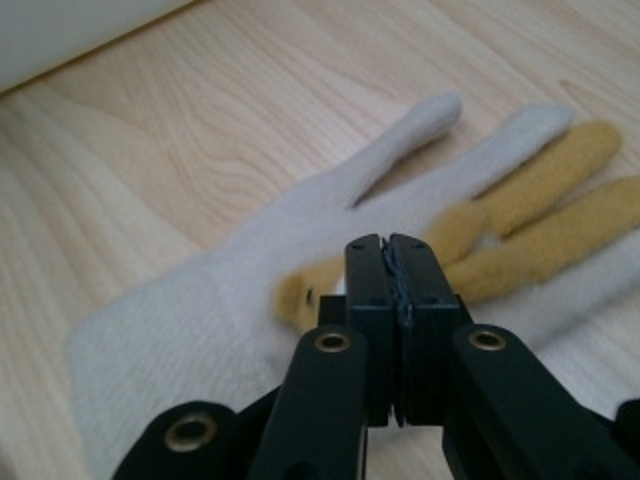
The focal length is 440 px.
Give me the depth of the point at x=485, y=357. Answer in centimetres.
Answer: 6.3
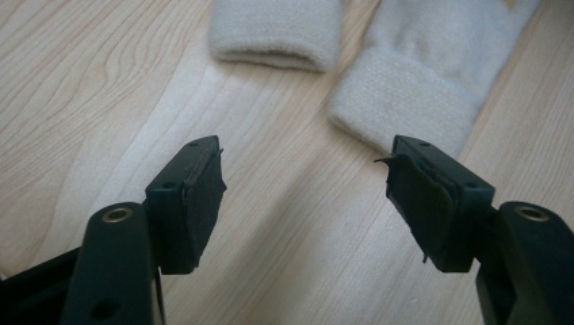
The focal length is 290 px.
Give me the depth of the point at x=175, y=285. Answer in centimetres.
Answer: 13.7
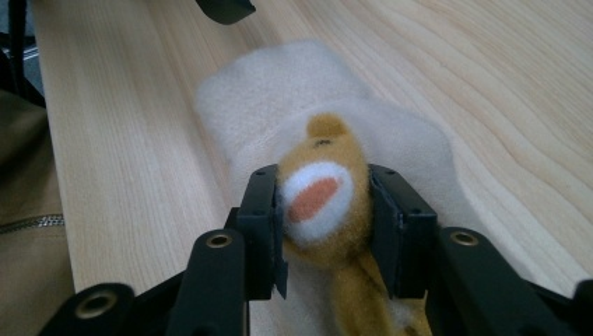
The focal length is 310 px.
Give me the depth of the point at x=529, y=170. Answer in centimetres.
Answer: 15.5
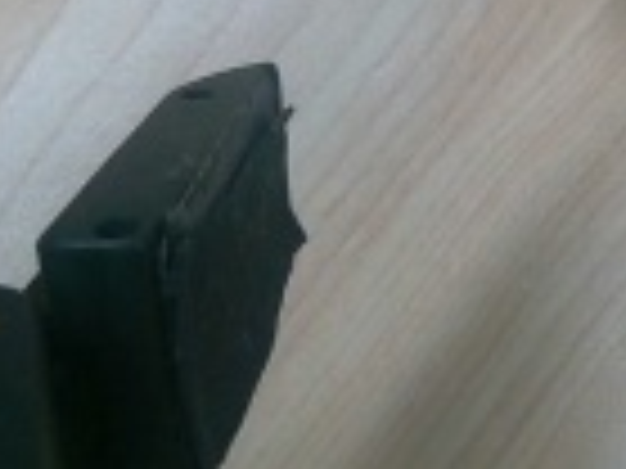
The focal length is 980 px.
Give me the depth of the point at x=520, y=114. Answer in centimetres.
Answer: 16.0
